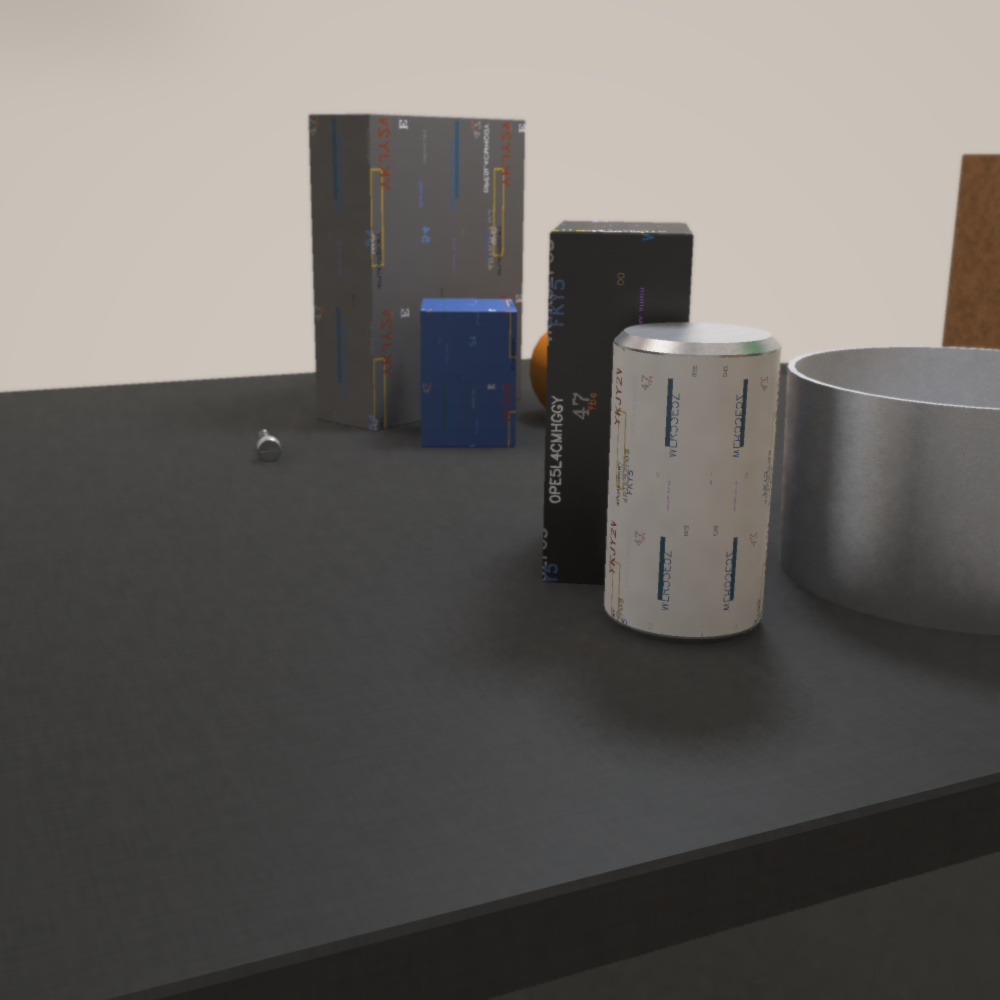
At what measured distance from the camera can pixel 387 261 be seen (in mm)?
857

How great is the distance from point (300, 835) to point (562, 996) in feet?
4.38

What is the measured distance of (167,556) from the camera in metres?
0.61

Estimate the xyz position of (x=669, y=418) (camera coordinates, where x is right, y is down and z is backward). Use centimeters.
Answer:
(6.5, -3.1, -47.9)

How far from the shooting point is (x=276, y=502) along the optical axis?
2.297ft

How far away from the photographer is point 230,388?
1.03m

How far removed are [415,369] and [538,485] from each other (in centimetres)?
19.6

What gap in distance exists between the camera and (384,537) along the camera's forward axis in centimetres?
63.9

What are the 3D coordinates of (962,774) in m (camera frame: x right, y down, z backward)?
(0.148, 0.088, -0.402)

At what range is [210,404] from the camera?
3.160ft

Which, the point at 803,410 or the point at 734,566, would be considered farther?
the point at 803,410

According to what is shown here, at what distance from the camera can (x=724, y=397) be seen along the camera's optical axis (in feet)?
1.56

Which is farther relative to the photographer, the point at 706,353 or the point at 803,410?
the point at 803,410

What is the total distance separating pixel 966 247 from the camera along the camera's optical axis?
3508mm

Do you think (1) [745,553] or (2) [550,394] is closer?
(1) [745,553]

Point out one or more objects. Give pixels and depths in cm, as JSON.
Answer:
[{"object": "can", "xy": [690, 479], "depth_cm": 48.3}]

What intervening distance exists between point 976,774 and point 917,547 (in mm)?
138

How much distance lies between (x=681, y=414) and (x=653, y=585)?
0.07 m
